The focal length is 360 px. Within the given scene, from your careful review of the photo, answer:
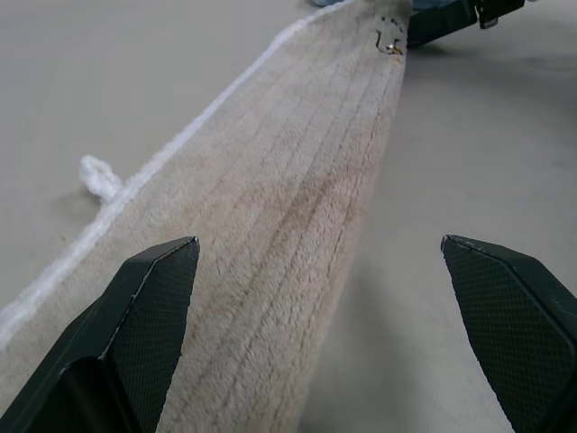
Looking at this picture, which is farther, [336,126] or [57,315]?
[336,126]

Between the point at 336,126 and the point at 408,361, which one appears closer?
the point at 408,361

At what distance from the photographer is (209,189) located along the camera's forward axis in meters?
0.156

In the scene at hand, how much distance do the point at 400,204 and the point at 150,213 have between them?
111mm

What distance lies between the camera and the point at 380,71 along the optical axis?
239 millimetres

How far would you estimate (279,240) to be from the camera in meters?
0.138

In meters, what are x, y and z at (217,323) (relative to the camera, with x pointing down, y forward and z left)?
(0.034, 0.114, 0.023)

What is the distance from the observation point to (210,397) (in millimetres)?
99

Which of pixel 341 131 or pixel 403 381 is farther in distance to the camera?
pixel 341 131

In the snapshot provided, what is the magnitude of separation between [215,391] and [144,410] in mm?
37

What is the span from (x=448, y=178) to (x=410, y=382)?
10.7 cm

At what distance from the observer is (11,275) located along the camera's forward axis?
141 millimetres

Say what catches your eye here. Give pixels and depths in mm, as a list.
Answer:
- towel (297, 207): 150 mm

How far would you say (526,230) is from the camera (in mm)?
157

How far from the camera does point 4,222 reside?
0.166 m

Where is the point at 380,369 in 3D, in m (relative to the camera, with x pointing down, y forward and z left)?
(0.051, 0.118, -0.031)

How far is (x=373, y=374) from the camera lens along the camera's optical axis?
116mm

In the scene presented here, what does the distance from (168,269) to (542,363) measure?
7.6 centimetres
